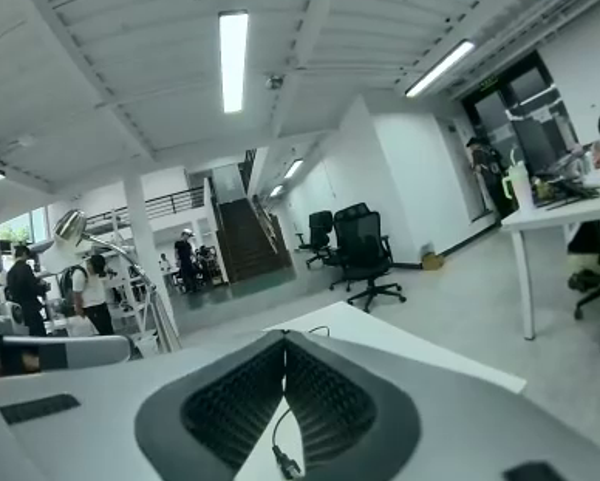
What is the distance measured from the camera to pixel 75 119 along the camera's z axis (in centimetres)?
171.1

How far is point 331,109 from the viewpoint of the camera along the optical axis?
354.9cm

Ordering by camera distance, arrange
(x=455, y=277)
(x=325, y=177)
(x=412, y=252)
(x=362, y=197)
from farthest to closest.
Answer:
1. (x=325, y=177)
2. (x=362, y=197)
3. (x=412, y=252)
4. (x=455, y=277)

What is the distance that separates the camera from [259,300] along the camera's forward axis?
12.255 feet

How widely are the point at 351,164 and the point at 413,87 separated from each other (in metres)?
1.654

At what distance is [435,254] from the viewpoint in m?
3.177

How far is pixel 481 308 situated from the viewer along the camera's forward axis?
1734mm

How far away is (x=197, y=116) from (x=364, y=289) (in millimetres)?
3293

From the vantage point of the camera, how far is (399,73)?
2.851 m

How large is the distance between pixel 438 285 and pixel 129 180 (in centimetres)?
454.1

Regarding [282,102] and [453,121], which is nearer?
[282,102]

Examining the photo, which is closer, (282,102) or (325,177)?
(282,102)

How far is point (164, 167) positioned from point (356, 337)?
3779 millimetres

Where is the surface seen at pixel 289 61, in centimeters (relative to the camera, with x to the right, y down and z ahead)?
(-8.7, -199.0, 216.5)

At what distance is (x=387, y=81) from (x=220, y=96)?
8.361 feet

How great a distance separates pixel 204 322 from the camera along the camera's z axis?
137.75 inches

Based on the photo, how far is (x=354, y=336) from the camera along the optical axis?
0.534 meters

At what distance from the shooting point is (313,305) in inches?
127.45

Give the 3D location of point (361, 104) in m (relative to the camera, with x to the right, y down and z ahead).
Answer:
(0.981, -2.099, 3.238)

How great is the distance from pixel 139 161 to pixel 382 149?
3.767 metres

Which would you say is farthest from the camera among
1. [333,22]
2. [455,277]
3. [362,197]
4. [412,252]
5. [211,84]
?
[362,197]

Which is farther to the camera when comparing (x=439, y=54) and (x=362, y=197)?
(x=362, y=197)

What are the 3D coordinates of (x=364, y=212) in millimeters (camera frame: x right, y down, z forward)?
(789, -335, 2808)
